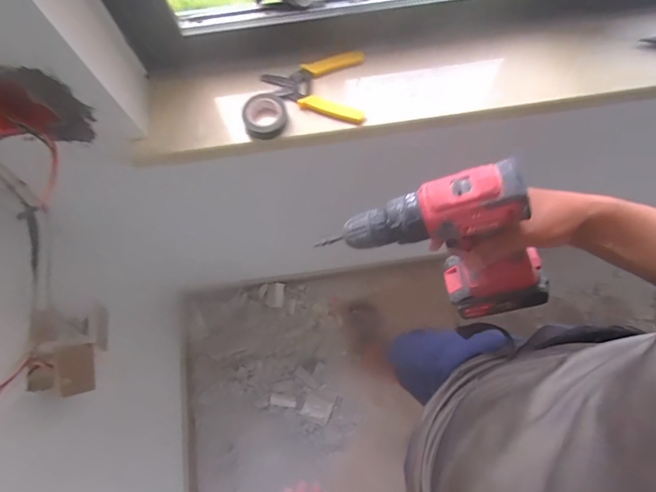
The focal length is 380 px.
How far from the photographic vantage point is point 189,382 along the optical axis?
1250 millimetres

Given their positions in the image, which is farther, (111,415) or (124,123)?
(111,415)

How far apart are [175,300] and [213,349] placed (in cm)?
21.0

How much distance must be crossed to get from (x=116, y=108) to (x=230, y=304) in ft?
3.127

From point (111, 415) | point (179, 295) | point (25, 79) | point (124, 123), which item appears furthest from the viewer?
point (179, 295)

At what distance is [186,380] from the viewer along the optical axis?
4.098 ft

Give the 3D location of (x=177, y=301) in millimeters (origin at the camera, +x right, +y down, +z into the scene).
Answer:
(-515, 191, 1310)

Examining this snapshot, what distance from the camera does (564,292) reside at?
134.3 centimetres

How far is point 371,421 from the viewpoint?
123.9cm

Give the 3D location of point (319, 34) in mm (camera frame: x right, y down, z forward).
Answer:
(-11, -291, 525)

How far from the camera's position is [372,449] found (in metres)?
1.217

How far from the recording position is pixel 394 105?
2.235 feet

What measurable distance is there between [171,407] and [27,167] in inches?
35.71

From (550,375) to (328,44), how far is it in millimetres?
490

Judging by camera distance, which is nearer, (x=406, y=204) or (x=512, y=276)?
(x=406, y=204)

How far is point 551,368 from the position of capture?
0.334m

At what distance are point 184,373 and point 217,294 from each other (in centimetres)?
27.6

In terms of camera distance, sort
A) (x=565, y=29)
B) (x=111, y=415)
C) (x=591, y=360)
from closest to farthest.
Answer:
1. (x=591, y=360)
2. (x=565, y=29)
3. (x=111, y=415)

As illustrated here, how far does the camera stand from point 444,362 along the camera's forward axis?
634mm

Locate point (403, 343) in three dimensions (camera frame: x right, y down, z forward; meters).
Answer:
(0.162, 0.209, 0.819)

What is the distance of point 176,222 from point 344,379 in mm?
766

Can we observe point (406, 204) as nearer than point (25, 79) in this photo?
Yes

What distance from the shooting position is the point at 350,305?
1.339 m
